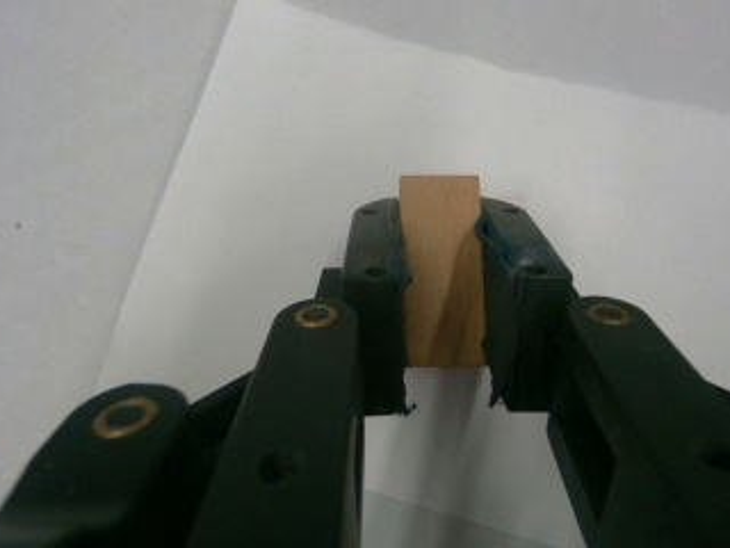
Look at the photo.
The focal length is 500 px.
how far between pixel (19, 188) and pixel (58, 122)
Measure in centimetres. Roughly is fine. ~2cm
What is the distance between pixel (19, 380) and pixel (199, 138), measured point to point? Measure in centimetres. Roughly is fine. ~7cm
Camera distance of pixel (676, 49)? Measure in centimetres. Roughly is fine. ~11cm
